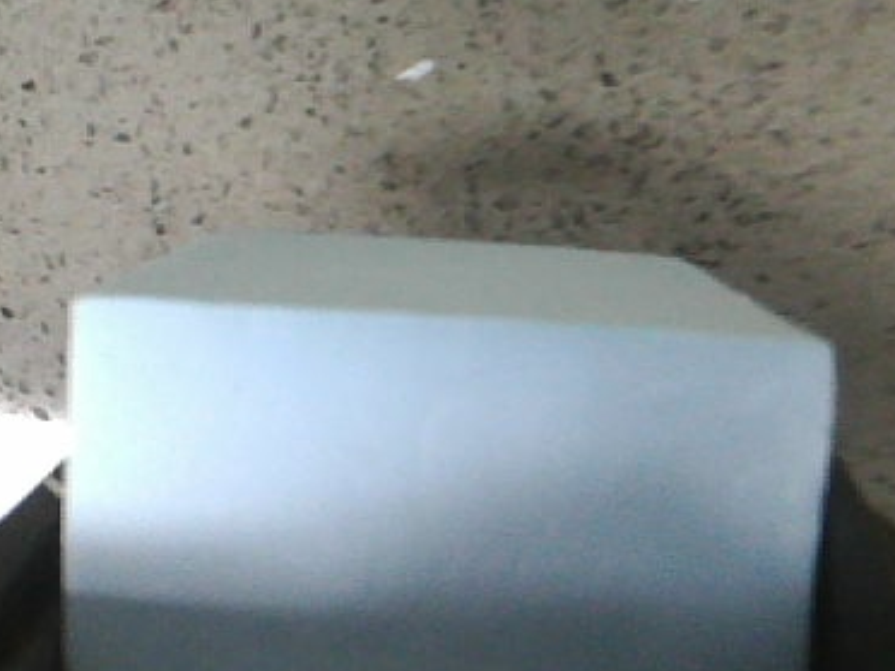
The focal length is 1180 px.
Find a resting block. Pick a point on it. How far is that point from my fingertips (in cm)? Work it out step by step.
Where the fingertips would meet: at (429, 525), depth ≈ 11.7 cm
Resting block: at (441, 523), depth ≈ 9.0 cm
Ahead = object depth - fingertip depth = 9.0 - 11.7 = -2.7 cm
Right of the fingertips ≈ 0.0 cm
Down from the fingertips ≈ -0.7 cm
Straight-line distance = sqrt(ahead^2 + right^2 + down^2) = sqrt((-2.7)^2 + 0.0^2 + (-0.7)^2) = 2.8 cm
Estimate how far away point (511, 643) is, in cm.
9.1
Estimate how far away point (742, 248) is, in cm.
21.1
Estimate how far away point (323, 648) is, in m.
0.090
